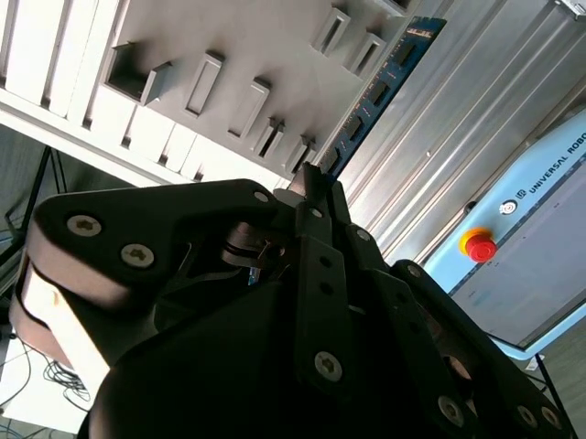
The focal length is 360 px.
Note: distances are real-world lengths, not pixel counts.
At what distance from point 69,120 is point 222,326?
368 millimetres

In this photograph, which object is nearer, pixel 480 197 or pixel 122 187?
pixel 480 197

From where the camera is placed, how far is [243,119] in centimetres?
34.0

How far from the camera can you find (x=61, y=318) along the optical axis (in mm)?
73

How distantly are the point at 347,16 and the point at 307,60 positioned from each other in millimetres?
52

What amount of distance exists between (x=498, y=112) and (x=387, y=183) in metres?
0.127

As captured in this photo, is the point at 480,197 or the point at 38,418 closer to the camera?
the point at 480,197

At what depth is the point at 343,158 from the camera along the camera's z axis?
16.0cm

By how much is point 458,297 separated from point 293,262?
15.92 inches

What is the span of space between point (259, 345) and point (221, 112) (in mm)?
306

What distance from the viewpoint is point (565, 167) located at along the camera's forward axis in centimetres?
35.0

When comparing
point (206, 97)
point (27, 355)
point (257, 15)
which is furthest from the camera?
point (27, 355)

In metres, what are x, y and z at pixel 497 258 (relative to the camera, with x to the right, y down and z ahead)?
(0.235, 0.048, 0.411)

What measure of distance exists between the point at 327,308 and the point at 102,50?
0.344 m

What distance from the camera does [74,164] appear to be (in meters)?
1.237

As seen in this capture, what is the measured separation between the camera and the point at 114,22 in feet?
1.017

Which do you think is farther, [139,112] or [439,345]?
[139,112]

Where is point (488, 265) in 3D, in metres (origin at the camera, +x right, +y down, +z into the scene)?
(0.227, 0.057, 0.416)

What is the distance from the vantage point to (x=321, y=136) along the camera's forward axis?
0.360 m

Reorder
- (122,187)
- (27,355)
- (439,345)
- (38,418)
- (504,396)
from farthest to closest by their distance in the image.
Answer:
(38,418), (27,355), (122,187), (439,345), (504,396)

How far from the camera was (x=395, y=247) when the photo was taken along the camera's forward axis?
0.437 m

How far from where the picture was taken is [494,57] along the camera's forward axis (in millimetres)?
329

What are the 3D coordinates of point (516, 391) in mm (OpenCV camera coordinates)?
(55, 43, 88)
